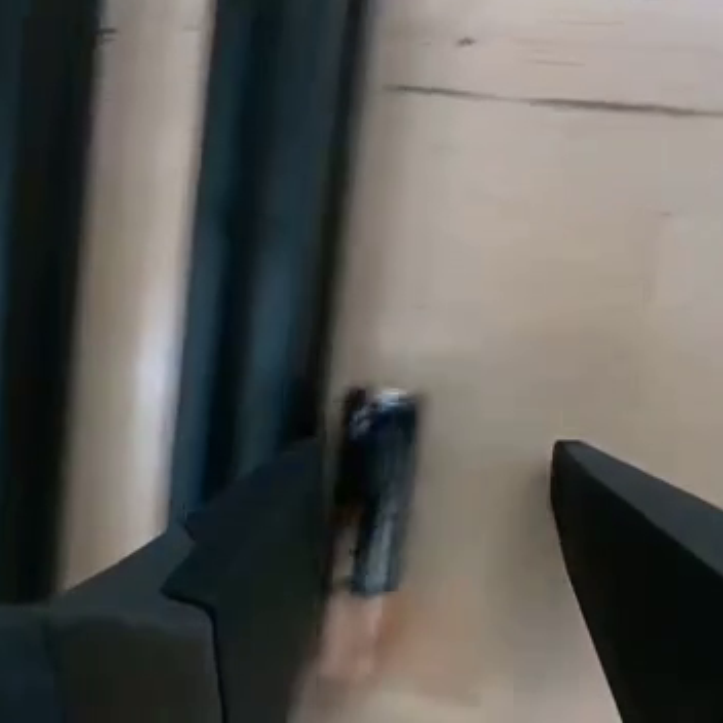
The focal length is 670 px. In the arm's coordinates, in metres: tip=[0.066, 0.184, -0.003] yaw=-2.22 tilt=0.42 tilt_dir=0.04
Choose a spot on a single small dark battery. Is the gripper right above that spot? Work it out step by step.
Single small dark battery: at (378, 493)
Spot straight below the gripper: (454, 468)
Offset right in the picture ≈ -0.012 m
Offset up in the picture ≈ -0.004 m
Picture right, in the arm's axes = (cos(yaw), sin(yaw)) = (cos(-2.22), sin(-2.22)) = (-0.605, -0.797)
Picture up, in the arm's axes = (-sin(yaw), cos(yaw)) = (0.797, -0.605)
Move = offset right × picture right + offset up × picture up = -0.012 × (-0.605, -0.797) + (-0.004) × (0.797, -0.605) = (0.004, 0.012) m
New position = tip + move = (0.066, 0.184) + (0.004, 0.012) = (0.070, 0.196) m
Length of the move = √(0.004² + 0.012²) = 0.013 m
Lined up (within 0.02 m)? 0.013 < 0.02, so yes
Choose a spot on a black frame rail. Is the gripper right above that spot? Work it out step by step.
Black frame rail: at (270, 231)
Spot straight below the gripper: (454, 468)
Offset right in the picture ≈ -0.025 m
Offset up in the picture ≈ 0.038 m
Picture right, in the arm's axes = (cos(yaw), sin(yaw)) = (cos(-2.22), sin(-2.22)) = (-0.605, -0.797)
Picture up, in the arm's axes = (-sin(yaw), cos(yaw)) = (0.797, -0.605)
Move = offset right × picture right + offset up × picture up = -0.025 × (-0.605, -0.797) + 0.038 × (0.797, -0.605) = (0.045, -0.003) m
New position = tip + move = (0.066, 0.184) + (0.045, -0.003) = (0.111, 0.181) m
Length of the move = √(0.045² + (-0.003)²) = 0.045 m
Lined up (within 0.02 m)? 0.045 ≥ 0.02, so no
